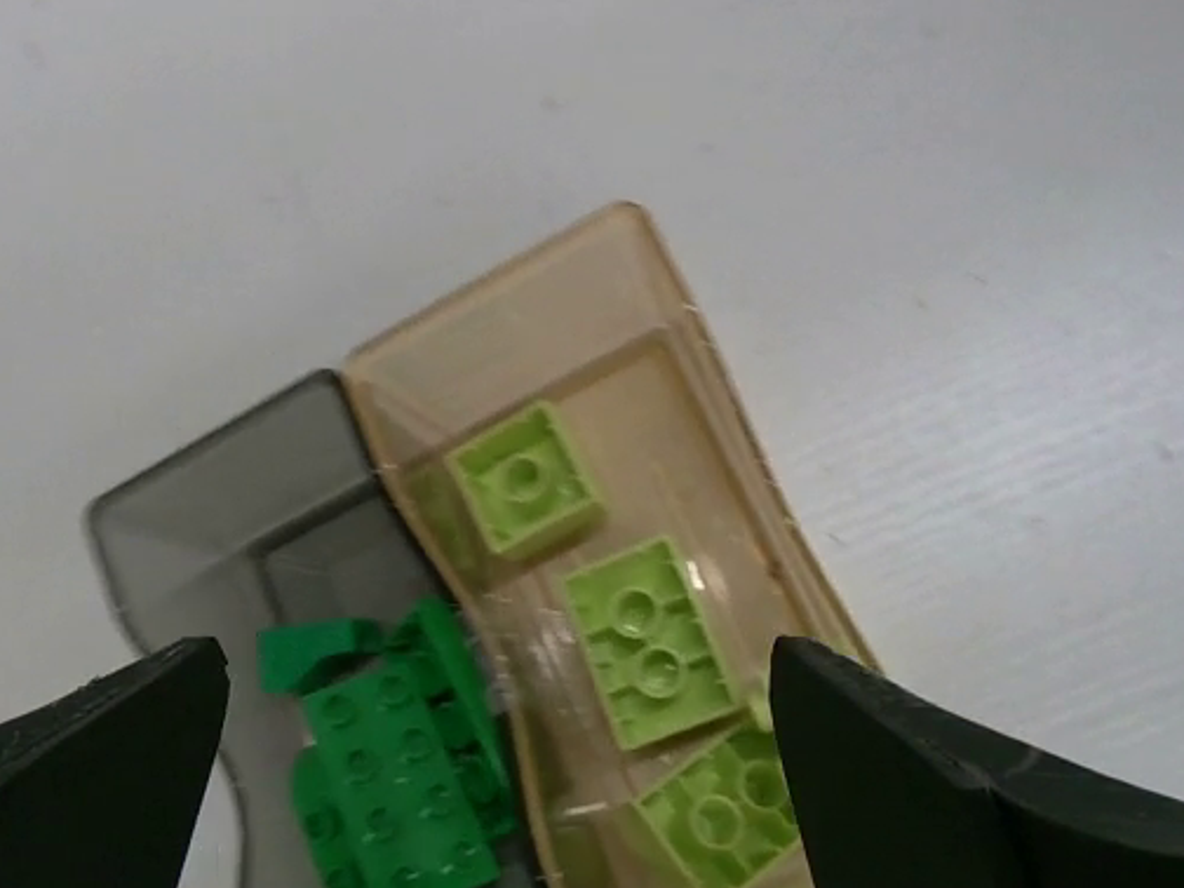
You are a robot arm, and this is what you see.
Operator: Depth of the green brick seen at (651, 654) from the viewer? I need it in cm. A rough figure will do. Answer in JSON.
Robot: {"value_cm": 23}
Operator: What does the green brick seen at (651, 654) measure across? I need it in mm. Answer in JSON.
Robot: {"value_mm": 31}
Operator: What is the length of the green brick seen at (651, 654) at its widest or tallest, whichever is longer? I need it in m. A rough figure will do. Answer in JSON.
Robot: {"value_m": 0.05}
